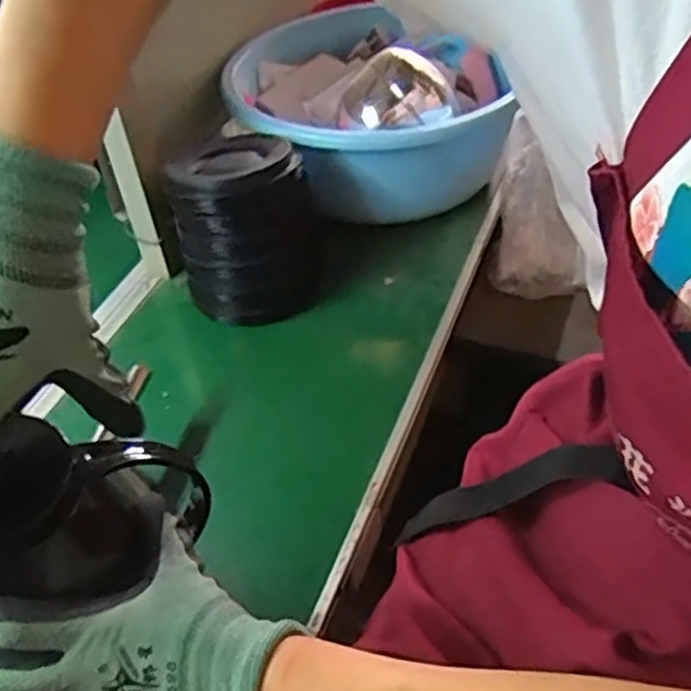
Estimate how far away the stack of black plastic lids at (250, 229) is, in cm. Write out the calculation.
Endpoints: (241, 133), (241, 326)
Actual span ≈ 20.5 cm
Span in pixels = 326 − 133 = 193 px
Focal length ≈ 730 px
Depth = focal length × actual span ÷ span in pixels = 730 × 20.5 ÷ 193 = 77.5 cm
